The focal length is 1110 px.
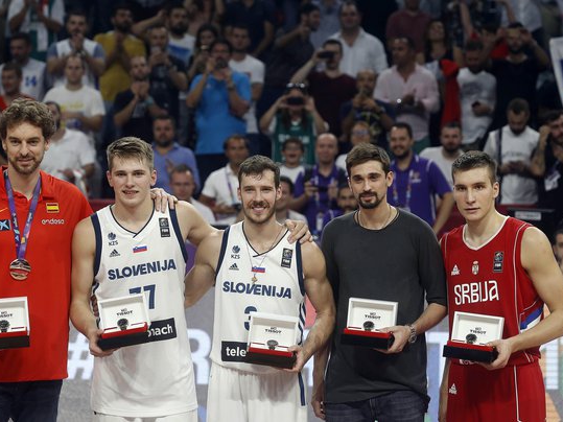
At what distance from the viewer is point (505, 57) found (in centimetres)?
1389

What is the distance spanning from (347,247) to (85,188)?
20.2 ft

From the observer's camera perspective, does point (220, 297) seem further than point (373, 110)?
No

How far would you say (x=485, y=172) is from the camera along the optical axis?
618 cm

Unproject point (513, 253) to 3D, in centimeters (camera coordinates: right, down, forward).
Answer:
(127, 23, 608)

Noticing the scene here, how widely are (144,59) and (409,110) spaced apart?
3283 mm

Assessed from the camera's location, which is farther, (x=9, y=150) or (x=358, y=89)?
(x=358, y=89)

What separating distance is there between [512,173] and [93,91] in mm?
5040

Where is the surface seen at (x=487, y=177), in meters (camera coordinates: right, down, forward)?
(1.15, -0.19, 6.18)

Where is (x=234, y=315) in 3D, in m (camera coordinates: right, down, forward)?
(-0.27, 0.60, 6.30)

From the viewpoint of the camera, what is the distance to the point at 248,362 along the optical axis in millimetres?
6107

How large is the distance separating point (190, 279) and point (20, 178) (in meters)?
1.16

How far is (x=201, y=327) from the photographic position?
796 centimetres

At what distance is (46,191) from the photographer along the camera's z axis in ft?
20.3

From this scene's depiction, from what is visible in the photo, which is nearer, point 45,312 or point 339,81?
point 45,312

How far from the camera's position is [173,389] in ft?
20.4

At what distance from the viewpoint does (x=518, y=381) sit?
612cm

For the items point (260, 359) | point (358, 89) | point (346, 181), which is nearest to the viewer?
point (260, 359)

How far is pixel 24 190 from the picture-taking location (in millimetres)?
6180

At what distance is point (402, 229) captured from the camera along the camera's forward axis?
6.35 meters

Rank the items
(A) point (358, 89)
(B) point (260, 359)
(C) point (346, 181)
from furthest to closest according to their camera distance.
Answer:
1. (A) point (358, 89)
2. (C) point (346, 181)
3. (B) point (260, 359)

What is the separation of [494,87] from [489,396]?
8166mm

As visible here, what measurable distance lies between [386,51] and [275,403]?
9.37 meters
